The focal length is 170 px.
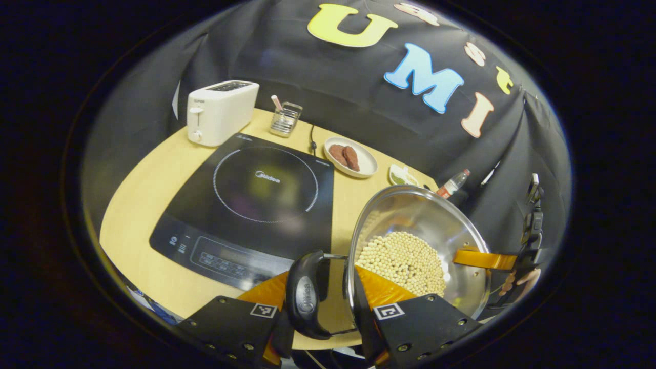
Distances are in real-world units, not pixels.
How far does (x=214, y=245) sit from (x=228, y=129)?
1.201 feet

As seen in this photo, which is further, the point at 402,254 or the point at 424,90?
the point at 424,90

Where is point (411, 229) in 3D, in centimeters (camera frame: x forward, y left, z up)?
(25.3, -14.6, -8.2)

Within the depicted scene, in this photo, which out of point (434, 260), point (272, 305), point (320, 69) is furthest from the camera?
point (320, 69)

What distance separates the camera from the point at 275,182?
314 millimetres

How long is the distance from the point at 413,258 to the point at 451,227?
0.345 ft

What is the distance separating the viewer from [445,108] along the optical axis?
571 mm

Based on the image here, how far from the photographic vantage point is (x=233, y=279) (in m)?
0.157

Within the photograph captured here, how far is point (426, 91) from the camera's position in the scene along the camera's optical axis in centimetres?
52.9

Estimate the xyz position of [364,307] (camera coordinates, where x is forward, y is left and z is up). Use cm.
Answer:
(7.4, -2.3, -8.4)

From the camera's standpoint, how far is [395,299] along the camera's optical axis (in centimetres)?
7.8

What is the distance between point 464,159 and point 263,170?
1140 mm

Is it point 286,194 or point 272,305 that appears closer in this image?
point 272,305

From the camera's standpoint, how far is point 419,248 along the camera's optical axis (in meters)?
0.234

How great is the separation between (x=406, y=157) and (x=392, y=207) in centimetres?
72.5

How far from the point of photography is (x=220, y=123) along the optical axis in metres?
0.320

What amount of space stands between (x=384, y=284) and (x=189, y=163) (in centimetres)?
46.3

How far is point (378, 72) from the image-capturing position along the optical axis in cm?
49.4

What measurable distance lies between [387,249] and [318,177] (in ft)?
0.779

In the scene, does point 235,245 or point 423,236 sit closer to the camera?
point 235,245

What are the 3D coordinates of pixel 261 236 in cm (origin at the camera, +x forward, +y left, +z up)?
(22.3, 10.1, -8.2)

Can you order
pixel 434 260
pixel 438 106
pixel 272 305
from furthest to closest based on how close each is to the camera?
pixel 438 106
pixel 434 260
pixel 272 305

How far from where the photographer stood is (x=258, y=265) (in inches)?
7.43
